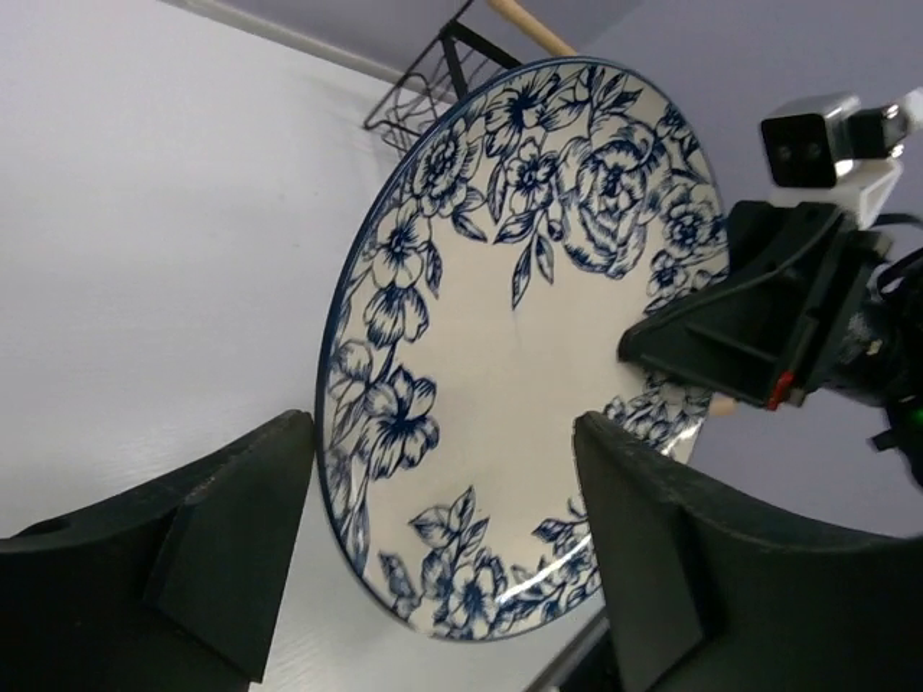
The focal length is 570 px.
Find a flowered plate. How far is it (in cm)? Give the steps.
Pixel: (553, 212)
Endpoints: (478, 639), (558, 59)
Span in the image = √((558 − 478)² + (639 − 59)²) = 585 px
Physical span ≈ 20.6 cm
Distance from the camera = focal length × physical span ÷ span in the image = 570 × 20.6 ÷ 585 = 20.1 cm
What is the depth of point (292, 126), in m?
0.567
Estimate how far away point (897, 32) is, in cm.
63.8
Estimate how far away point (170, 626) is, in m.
0.079
